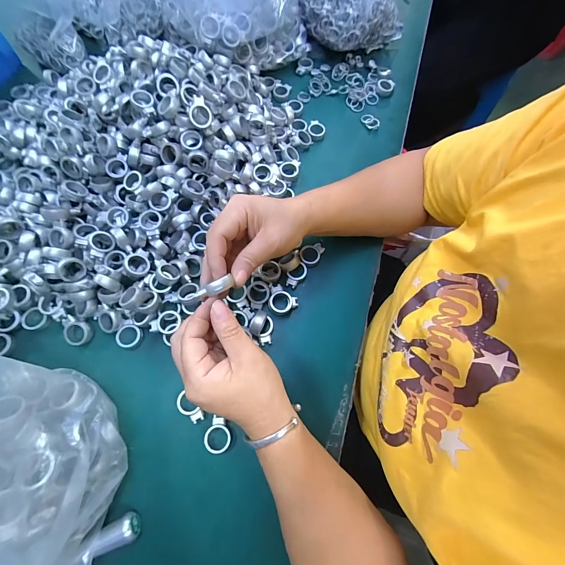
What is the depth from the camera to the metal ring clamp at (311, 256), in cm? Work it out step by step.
Opposite edges: (299, 250), (325, 250)
Real span across the view ≈ 3.1 cm
Span in the image = 325 - 299 = 26 px
Focal length ≈ 280 px
Depth = focal length * real span / span in the image = 280 * 3.1 / 26 = 33.4 cm
